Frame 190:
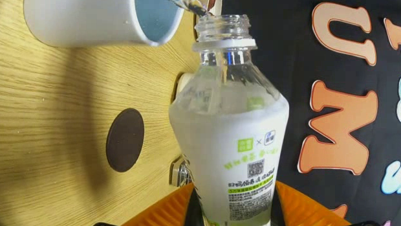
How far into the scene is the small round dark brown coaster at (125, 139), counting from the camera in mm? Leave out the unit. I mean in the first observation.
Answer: 288
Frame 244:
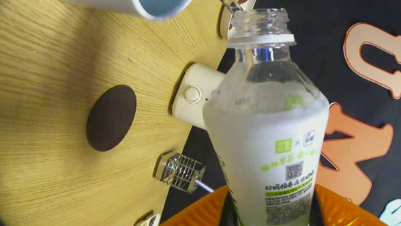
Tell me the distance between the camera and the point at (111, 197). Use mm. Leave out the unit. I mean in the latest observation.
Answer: 357
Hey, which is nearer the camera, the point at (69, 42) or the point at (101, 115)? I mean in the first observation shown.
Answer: point at (69, 42)
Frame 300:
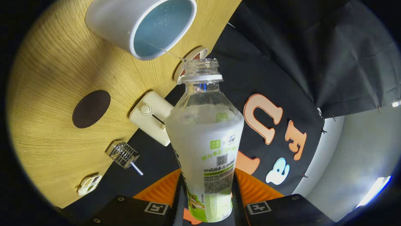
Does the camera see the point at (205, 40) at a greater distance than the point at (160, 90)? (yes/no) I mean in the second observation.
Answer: yes
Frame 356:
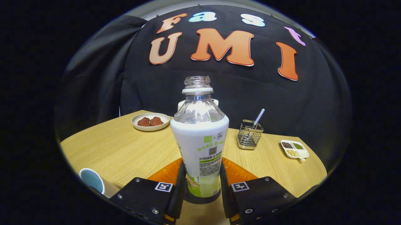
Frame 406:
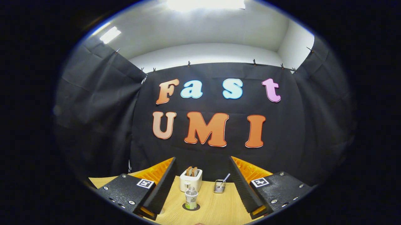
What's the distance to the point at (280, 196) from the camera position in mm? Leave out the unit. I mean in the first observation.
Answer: 118
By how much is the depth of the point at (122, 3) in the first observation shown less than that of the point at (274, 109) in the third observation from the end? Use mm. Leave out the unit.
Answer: 814
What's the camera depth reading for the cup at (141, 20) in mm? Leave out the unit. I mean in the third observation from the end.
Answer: 68
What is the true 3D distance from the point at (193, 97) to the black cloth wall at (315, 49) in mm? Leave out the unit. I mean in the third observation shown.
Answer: 1120
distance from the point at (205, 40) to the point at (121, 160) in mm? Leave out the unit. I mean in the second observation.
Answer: 344
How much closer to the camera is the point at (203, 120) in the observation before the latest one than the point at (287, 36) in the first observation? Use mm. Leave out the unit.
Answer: 616
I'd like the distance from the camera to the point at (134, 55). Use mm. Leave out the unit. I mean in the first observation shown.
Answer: 277
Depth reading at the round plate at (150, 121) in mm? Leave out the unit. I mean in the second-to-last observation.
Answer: 451
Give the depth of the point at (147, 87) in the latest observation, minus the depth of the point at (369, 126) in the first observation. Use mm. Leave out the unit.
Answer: 631
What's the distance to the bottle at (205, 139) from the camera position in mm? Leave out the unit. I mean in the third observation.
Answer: 83
